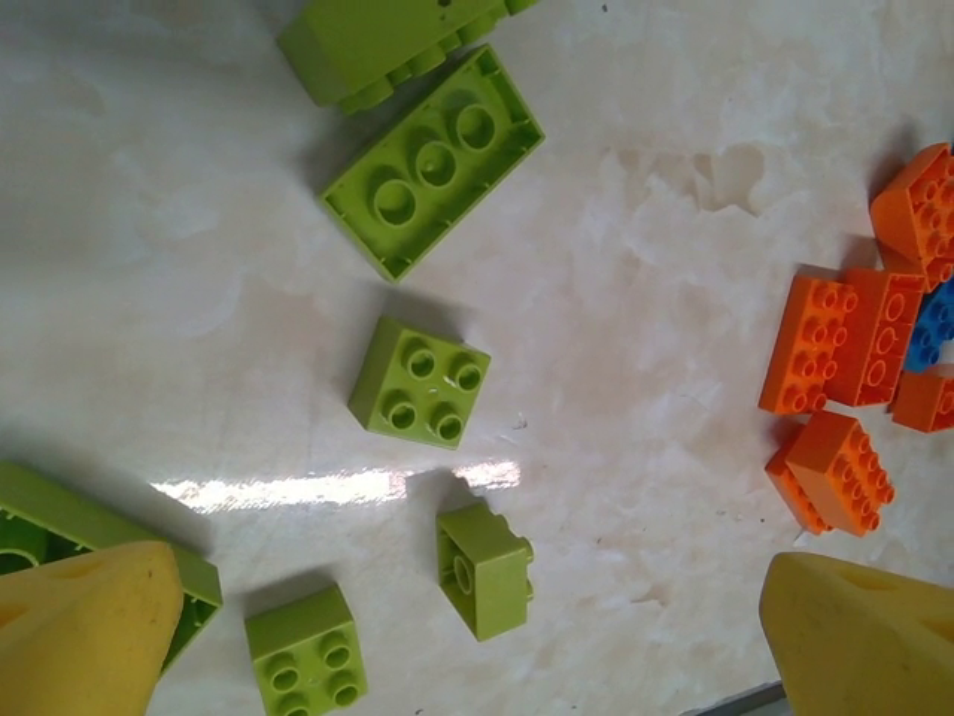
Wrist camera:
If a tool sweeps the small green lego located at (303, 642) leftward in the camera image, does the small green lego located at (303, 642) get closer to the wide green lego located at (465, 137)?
no
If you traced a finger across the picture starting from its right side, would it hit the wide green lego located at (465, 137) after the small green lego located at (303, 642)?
no
